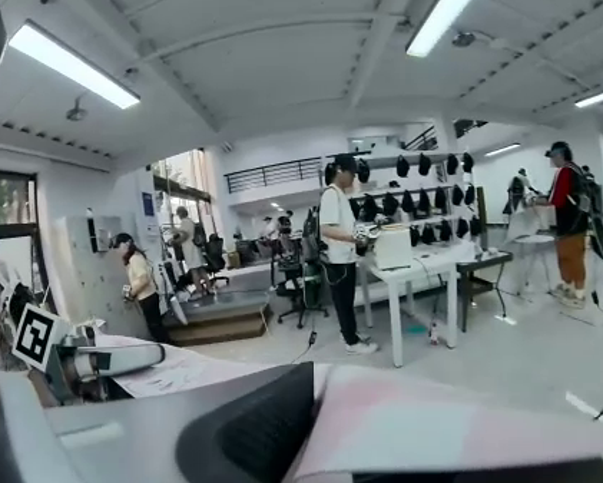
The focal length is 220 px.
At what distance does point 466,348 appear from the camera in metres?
1.294

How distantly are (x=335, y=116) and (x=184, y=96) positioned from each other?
1.883 meters

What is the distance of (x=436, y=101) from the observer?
265.8cm

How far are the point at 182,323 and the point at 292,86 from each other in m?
3.362

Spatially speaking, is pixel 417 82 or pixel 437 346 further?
pixel 417 82

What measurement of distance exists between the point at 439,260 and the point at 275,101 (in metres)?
2.689

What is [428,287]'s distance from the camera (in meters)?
2.389

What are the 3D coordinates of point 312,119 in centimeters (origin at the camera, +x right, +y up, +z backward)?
(12.9, 166.4, -279.4)

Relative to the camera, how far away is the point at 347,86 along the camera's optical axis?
2442 mm

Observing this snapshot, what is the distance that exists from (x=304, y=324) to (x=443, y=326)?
1535 millimetres

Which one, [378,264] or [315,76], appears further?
[315,76]

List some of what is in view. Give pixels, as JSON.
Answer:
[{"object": "tablecloth", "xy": [470, 432]}]

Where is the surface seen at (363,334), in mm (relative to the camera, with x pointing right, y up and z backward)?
(594, -913, -1952)

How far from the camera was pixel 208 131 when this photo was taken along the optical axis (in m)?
2.711

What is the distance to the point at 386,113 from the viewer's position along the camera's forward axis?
9.003 feet

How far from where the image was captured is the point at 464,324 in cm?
151.8

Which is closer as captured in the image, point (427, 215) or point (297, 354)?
point (297, 354)

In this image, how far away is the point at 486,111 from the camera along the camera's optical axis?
103.48 inches
